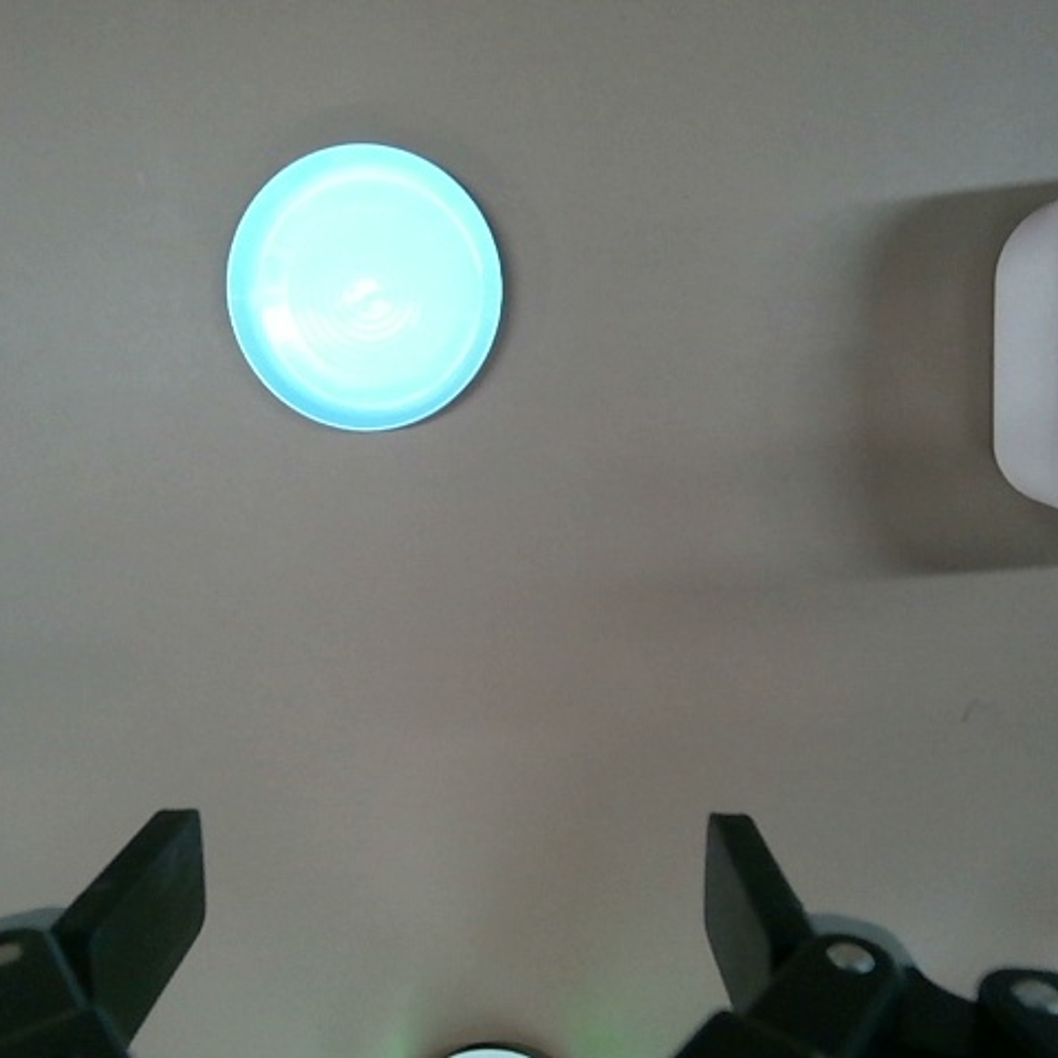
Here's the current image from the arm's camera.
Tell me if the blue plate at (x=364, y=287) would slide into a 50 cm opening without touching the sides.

Yes

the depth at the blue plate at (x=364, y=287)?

Roughly 58.1 cm.

